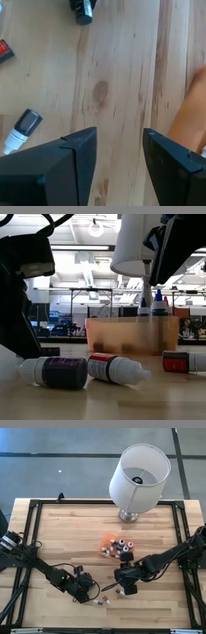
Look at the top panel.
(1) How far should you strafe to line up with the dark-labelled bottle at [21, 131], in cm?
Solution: For the dark-labelled bottle at [21, 131]: 9.2 cm left.
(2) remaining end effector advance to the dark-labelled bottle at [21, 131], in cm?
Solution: Close to 6.3 cm.
